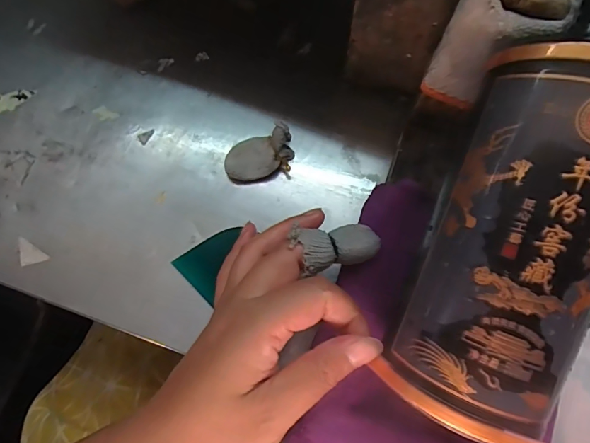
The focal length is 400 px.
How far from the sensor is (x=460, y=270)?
17.3 cm

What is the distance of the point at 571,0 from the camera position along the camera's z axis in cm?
17.7

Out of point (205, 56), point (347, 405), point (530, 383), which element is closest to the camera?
point (530, 383)

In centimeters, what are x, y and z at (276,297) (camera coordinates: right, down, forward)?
(-0.9, 3.8, 20.2)

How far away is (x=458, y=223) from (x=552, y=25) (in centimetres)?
9.9

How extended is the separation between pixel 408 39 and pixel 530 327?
197 mm

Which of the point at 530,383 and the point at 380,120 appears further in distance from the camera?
the point at 380,120

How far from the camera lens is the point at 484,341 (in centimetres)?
16.5

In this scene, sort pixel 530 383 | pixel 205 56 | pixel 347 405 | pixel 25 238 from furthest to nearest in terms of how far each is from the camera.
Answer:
pixel 205 56 → pixel 25 238 → pixel 347 405 → pixel 530 383

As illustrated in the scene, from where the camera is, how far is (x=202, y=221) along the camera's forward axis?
297 millimetres

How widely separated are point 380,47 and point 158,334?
25.4 cm

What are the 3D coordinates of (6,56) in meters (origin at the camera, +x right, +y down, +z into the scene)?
(-0.252, -0.145, 0.352)

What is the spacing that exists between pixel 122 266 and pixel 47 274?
0.180 feet

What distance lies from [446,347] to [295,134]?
19.8cm

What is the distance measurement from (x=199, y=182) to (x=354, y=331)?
0.554 ft

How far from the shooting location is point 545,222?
0.159 metres

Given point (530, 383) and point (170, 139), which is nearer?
point (530, 383)

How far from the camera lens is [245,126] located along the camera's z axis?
1.049ft

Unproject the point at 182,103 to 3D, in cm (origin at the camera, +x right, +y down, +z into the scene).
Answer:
(-9.2, -9.6, 32.6)

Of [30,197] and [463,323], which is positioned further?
[30,197]

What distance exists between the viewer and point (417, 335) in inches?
7.23

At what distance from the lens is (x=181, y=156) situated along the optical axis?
313 mm

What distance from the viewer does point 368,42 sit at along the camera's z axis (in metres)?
0.277
